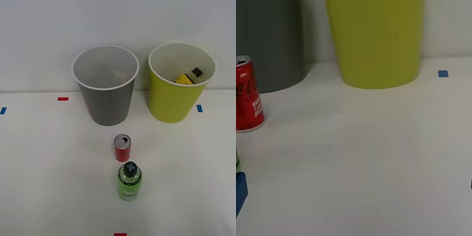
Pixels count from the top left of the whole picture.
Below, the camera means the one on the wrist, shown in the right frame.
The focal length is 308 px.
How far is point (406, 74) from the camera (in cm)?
57.2
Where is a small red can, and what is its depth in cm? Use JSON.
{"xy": [239, 95], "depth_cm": 43.2}
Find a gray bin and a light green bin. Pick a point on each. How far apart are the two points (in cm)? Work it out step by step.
Gray bin: pixel (254, 26), depth ≈ 53.8 cm
Light green bin: pixel (378, 19), depth ≈ 50.7 cm
Offset across the image ≈ 21.7 cm
Depth offset = 53.8 - 50.7 = 3.1 cm
Total distance = √(offset across the image² + depth offset²) = √(21.7² + 3.1²) = 21.9 cm
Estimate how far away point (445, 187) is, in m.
0.316
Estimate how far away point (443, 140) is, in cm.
39.4
